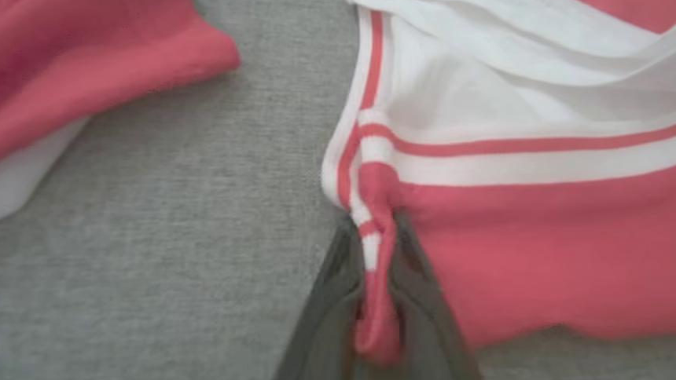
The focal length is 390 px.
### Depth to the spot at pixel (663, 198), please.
In camera coordinates, the spot at pixel (663, 198) has a depth of 3.8 inches.

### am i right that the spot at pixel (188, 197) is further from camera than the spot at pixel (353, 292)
yes

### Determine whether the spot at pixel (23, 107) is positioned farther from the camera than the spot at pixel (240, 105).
no

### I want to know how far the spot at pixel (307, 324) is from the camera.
From the lens, the spot at pixel (307, 324) is about 2.7 inches away.

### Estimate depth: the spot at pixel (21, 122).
The spot at pixel (21, 122) appears at a camera distance of 3.4 inches.

